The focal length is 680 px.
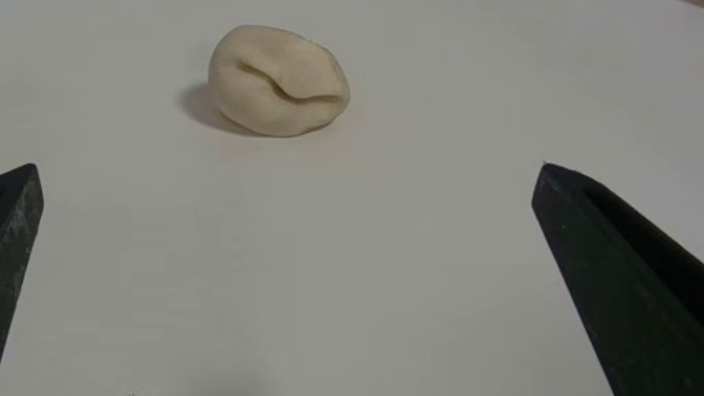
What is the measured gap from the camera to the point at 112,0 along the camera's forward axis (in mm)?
438

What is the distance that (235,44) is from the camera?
12.39 inches

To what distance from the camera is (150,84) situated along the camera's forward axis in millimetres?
360

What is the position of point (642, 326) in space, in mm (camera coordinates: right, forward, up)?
(39, 101, -18)

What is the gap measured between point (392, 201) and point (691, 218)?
0.433ft

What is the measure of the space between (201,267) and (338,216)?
0.218 feet

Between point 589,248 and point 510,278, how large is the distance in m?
0.169

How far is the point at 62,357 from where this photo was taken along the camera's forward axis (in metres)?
0.216

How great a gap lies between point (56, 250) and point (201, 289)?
0.062m

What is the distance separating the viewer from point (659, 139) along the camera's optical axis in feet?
1.249

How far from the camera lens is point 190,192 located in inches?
11.52

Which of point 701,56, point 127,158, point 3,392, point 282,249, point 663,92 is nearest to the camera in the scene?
point 3,392

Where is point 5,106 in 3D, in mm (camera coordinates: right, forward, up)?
(-180, 326, 48)

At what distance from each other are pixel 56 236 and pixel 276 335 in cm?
10.0

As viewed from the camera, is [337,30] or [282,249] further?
[337,30]

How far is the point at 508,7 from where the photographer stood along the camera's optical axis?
0.505 meters

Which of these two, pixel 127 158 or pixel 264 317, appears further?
pixel 127 158

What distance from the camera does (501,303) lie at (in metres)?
0.269

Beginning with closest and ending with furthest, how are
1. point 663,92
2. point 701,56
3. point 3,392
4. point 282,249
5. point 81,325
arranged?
point 3,392
point 81,325
point 282,249
point 663,92
point 701,56

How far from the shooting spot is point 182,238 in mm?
269

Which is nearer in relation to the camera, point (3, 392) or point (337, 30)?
point (3, 392)

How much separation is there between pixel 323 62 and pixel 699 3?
1.188ft

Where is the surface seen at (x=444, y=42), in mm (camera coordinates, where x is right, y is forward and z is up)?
(56, 446, 99)
